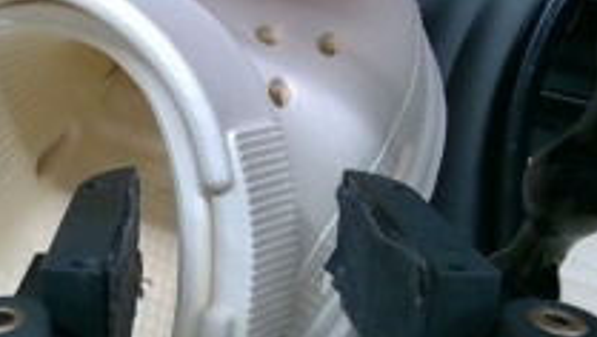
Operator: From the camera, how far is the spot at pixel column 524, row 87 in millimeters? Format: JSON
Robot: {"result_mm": 236}
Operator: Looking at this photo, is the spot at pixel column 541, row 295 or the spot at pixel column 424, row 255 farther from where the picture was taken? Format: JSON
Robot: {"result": "spot at pixel column 541, row 295"}
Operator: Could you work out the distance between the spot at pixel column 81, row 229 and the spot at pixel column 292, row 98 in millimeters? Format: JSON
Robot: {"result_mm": 86}
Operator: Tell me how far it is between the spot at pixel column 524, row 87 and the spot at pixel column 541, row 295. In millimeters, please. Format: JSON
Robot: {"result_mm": 134}
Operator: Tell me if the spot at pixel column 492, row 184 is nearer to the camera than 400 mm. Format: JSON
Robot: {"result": true}
